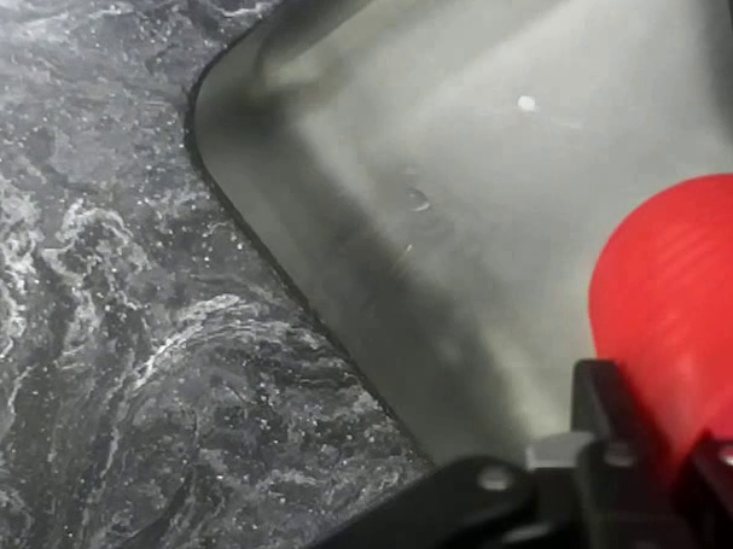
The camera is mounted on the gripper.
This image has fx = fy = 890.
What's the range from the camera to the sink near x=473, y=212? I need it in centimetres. about 54.7 cm
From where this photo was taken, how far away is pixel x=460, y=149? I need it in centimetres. about 53.2 cm
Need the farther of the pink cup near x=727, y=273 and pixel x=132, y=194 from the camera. pixel x=132, y=194
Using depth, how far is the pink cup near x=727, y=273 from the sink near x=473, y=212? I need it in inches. about 15.1 in
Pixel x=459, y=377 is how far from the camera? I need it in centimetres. about 57.5 cm
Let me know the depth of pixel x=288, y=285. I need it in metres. about 0.437 m
